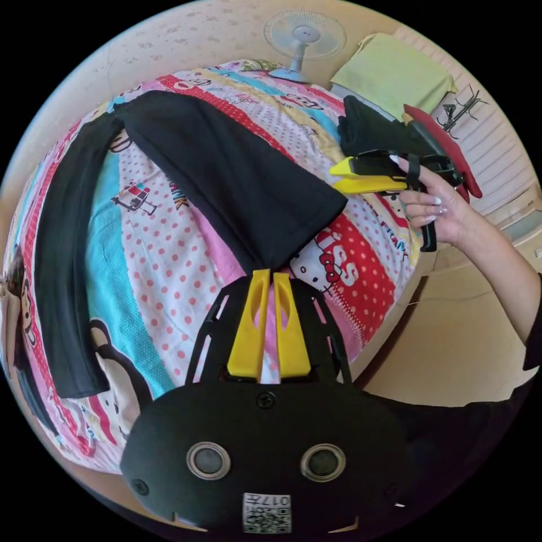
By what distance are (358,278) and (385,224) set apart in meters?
0.19

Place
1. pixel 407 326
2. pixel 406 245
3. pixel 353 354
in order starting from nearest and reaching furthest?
1. pixel 353 354
2. pixel 406 245
3. pixel 407 326

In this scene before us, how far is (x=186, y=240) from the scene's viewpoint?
219mm

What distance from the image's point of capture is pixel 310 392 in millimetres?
49

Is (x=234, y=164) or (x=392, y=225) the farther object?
(x=392, y=225)

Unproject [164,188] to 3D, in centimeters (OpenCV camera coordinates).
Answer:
(-20.3, -16.4, 22.8)

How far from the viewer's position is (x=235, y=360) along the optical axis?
0.07 metres

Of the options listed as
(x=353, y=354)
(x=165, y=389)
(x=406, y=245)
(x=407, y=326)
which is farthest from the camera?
(x=407, y=326)

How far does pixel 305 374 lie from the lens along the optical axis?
6.1 cm

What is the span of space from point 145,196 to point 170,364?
28.4cm

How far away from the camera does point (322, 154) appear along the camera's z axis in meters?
0.34

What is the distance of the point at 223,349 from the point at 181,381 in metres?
0.16

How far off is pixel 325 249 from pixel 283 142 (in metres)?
0.31

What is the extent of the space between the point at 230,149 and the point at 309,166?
0.19 m

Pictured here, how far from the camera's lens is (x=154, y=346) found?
6.36 inches

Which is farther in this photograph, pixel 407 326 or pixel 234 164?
pixel 407 326

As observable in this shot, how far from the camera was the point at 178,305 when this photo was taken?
19.0 centimetres

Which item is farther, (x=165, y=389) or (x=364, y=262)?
(x=364, y=262)

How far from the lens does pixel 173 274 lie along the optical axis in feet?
0.66

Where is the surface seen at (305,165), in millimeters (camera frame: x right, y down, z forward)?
(77, -261, 314)

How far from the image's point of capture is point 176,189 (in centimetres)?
23.7

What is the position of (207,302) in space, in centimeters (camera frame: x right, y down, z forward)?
(-8.8, 3.5, 20.2)

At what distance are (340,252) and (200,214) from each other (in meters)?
0.24
